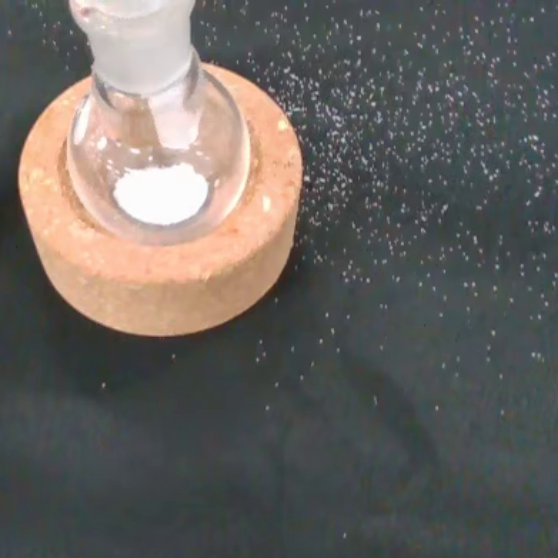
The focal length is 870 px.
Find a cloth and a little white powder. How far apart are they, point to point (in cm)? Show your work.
Cloth: pixel (357, 484), depth ≈ 22.7 cm
Little white powder: pixel (161, 196), depth ≈ 22.9 cm
Offset across the image ≈ 9.1 cm
Depth offset = 22.9 - 22.7 = 0.2 cm
Distance = √(offset across the image² + depth offset²) = √(9.1² + 0.2²) = 9.1 cm
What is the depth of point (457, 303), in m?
0.250
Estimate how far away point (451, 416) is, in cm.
23.4
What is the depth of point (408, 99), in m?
0.285
